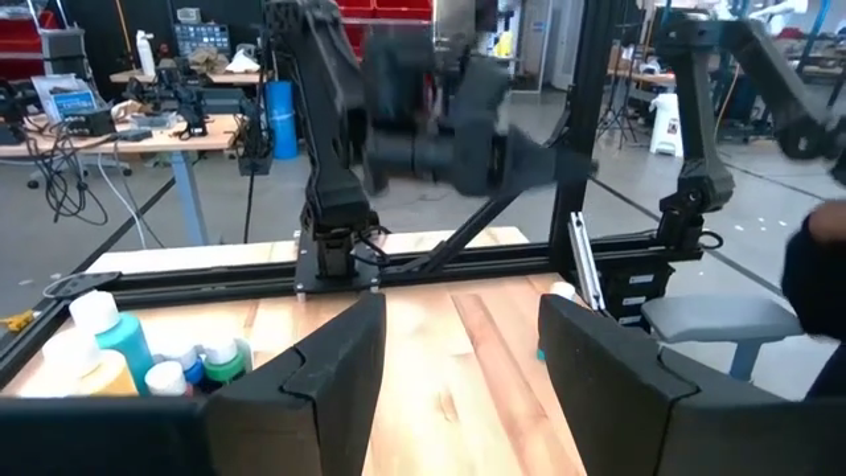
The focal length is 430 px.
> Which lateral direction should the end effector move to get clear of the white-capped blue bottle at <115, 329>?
right
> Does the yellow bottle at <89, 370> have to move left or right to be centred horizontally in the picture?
right
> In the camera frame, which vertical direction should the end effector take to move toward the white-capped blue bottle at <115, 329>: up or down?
down
